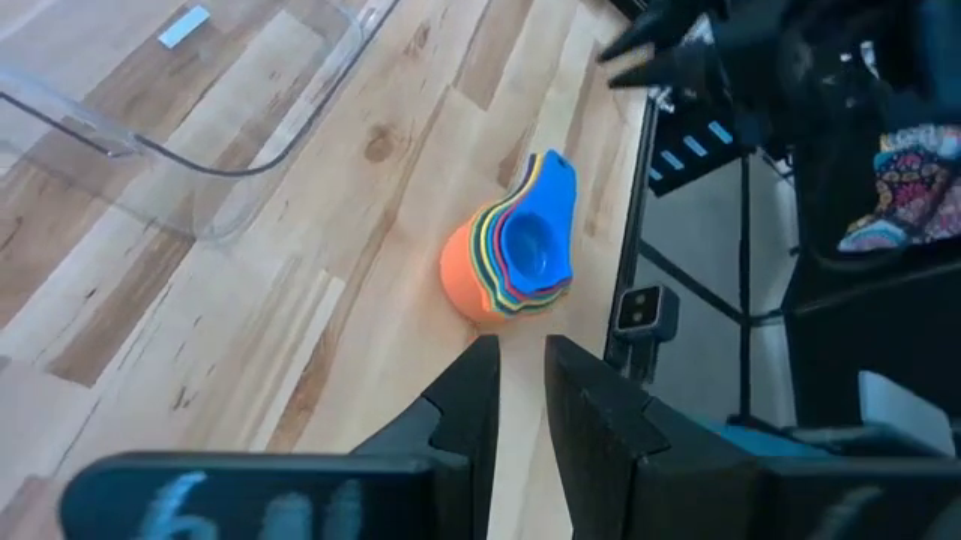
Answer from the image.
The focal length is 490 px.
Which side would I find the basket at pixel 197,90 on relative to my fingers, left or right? That's left.
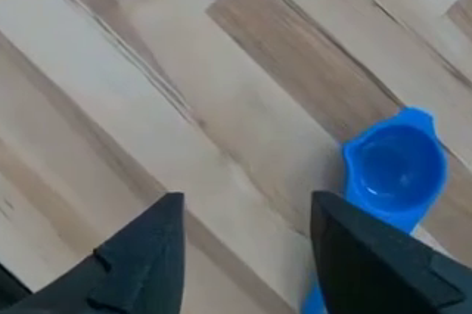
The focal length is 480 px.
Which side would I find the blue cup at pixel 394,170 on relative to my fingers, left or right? That's right.
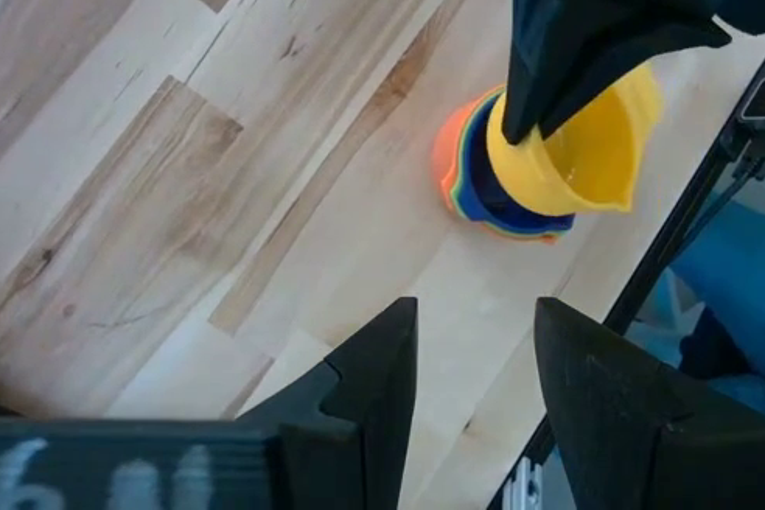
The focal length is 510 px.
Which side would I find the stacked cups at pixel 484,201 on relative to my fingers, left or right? That's right.
